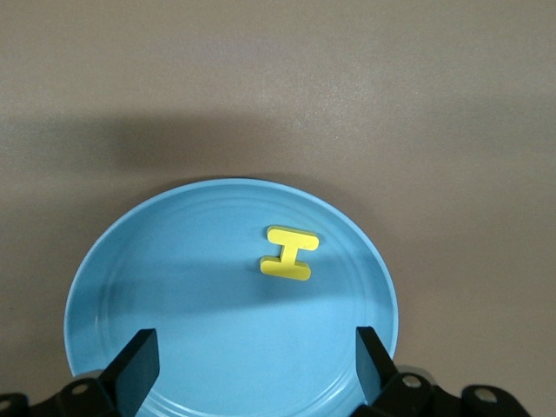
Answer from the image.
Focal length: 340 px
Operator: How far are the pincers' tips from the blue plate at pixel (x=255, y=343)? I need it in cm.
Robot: About 6.6 centimeters.
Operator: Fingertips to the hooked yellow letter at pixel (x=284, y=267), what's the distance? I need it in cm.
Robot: About 5.0 centimeters.
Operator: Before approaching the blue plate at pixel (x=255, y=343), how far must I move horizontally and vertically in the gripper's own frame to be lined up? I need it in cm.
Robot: Left 0.5 centimeters, down 3.6 centimeters.
